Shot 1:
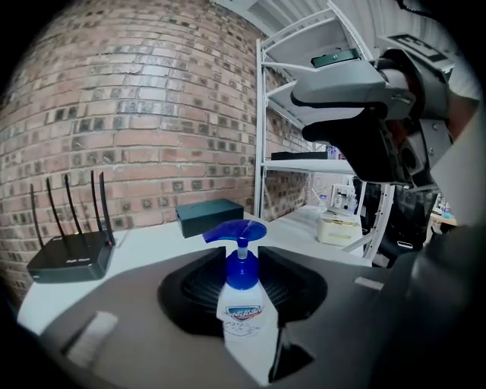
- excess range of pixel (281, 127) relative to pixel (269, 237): 43 cm
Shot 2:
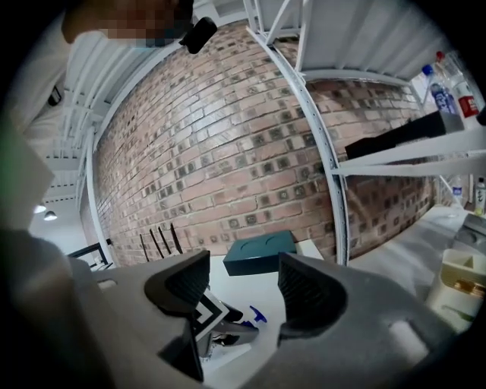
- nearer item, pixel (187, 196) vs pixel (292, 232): Pixel (292, 232)
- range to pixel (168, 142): 51 cm
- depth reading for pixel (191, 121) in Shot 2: 48 cm
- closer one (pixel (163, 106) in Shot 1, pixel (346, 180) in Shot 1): Pixel (163, 106) in Shot 1
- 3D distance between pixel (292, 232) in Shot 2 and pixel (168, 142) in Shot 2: 74 cm
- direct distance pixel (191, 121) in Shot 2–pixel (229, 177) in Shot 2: 35 cm
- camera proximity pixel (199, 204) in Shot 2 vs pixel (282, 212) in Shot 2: Pixel (282, 212) in Shot 2
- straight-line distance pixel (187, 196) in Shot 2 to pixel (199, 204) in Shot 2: 8 cm
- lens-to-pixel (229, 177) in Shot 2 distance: 46 cm
